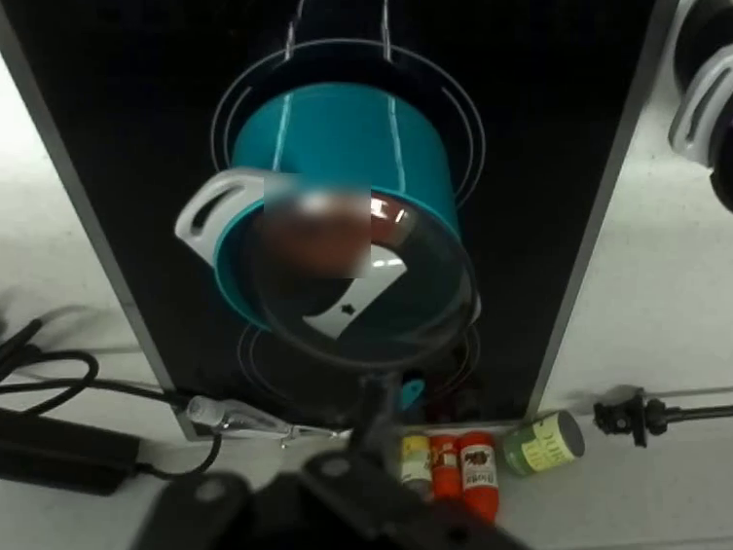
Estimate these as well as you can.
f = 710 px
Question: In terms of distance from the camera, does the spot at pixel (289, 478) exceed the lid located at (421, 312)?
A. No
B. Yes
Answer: A

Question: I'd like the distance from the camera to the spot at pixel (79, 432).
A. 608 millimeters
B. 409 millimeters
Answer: A

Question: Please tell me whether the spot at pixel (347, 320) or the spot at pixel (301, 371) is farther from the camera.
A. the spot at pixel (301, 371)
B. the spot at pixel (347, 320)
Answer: A

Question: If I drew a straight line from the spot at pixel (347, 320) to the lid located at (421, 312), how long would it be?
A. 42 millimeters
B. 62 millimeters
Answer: A

